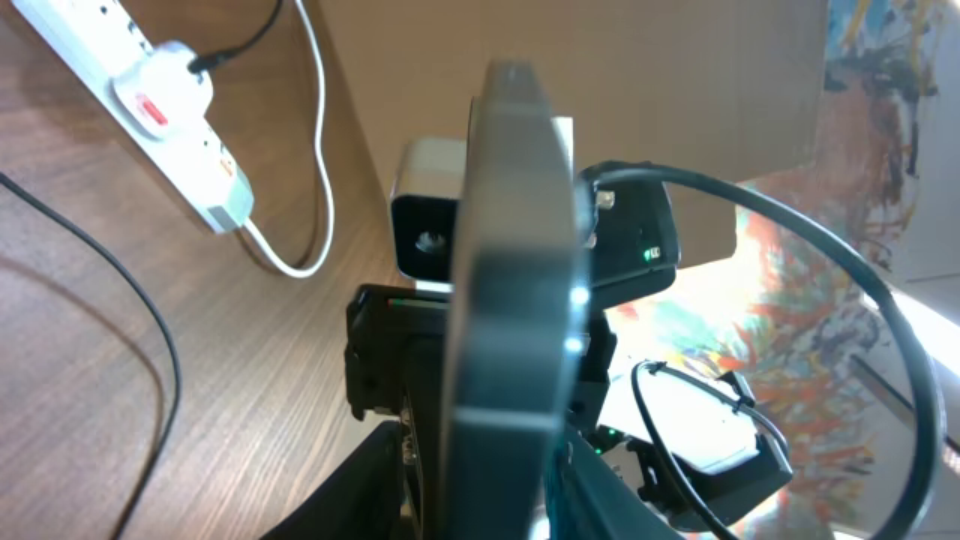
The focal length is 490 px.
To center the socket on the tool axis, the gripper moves 24.8 centimetres left and 7.6 centimetres up.
